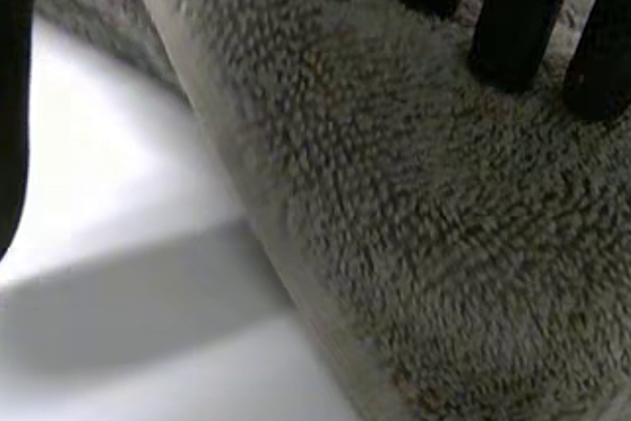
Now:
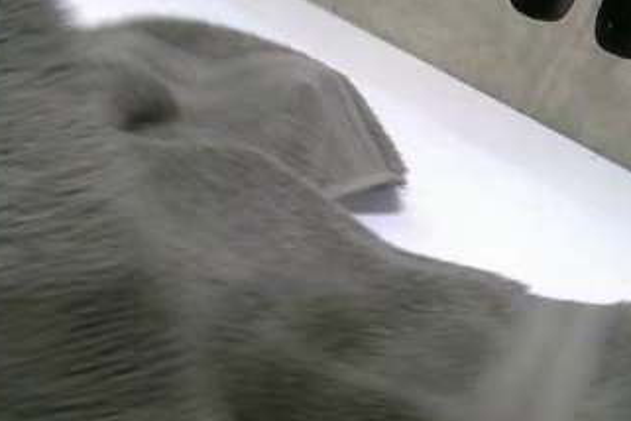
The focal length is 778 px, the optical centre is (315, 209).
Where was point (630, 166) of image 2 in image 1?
out of view
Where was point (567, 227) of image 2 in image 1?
out of view
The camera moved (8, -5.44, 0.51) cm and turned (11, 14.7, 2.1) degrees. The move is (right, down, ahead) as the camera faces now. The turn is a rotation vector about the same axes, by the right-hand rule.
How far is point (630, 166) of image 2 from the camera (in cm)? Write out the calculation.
Same point in image 1: out of view, so can't triangulate
Depth by eye ~ 69.1 cm
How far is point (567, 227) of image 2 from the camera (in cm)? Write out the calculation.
Same point in image 1: out of view, so can't triangulate
Depth by eye ~ 52.2 cm
